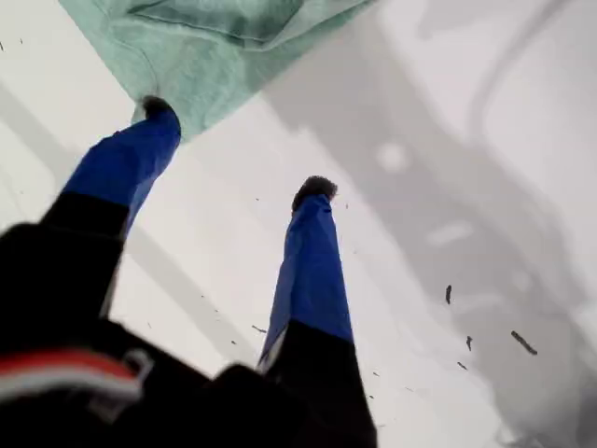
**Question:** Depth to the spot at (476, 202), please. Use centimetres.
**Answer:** ~19 cm

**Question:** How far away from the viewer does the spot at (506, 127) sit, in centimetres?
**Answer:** ~17 cm

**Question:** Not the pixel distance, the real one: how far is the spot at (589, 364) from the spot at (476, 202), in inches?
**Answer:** ~4 in

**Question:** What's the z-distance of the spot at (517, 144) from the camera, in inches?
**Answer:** ~7 in

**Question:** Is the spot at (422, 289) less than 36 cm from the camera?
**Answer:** yes

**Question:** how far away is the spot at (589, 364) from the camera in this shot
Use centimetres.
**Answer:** ~21 cm

